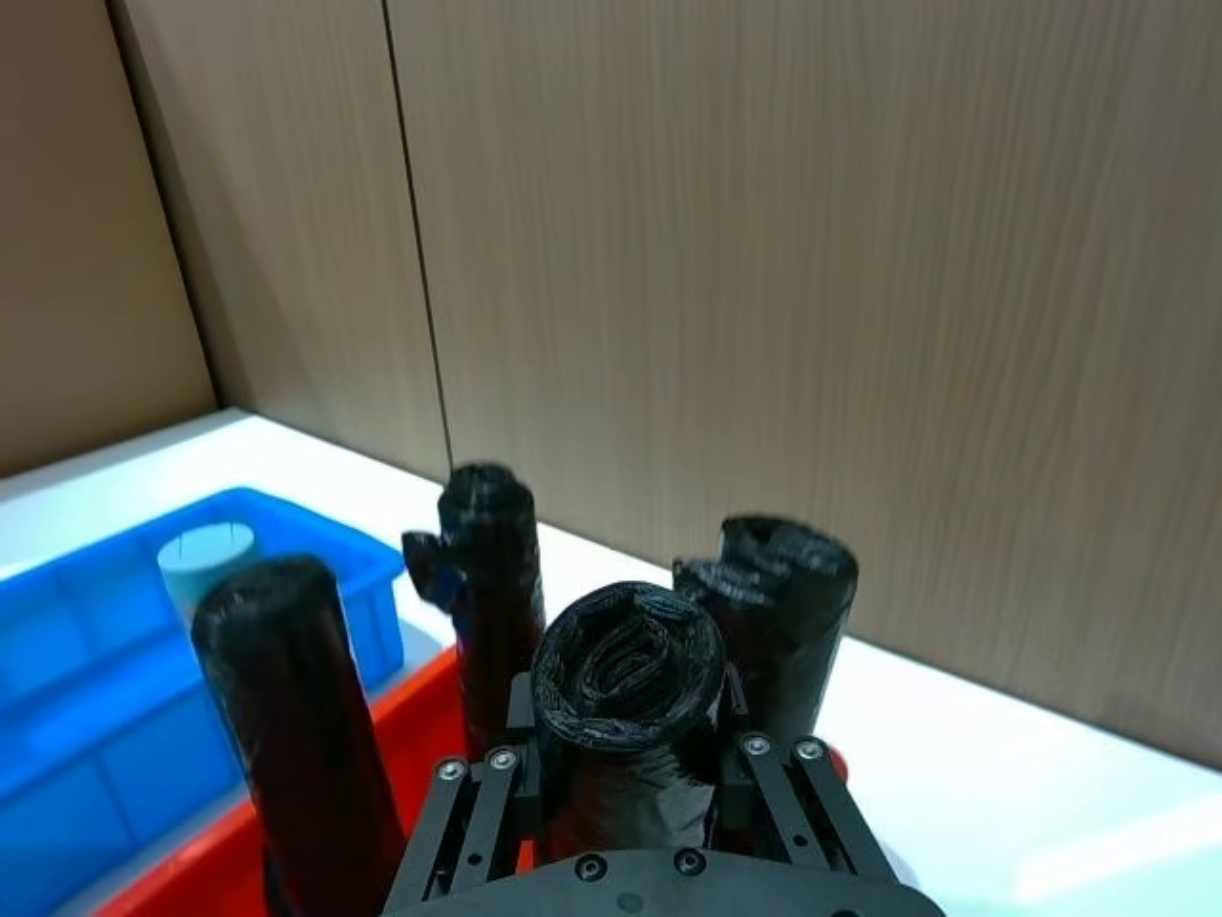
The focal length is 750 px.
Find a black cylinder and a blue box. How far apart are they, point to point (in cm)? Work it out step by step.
Black cylinder: pixel (631, 667), depth ≈ 14.3 cm
Blue box: pixel (117, 749), depth ≈ 31.2 cm
Difference across the image ≈ 22.5 cm
Depth difference = 31.2 - 14.3 = 16.9 cm
Distance = sqrt(difference across the image^2 + depth difference^2) = sqrt(22.5^2 + 16.9^2) = 28.1 cm
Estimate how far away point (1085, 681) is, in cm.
37.9
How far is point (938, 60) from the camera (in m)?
0.322
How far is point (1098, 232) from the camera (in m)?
0.308
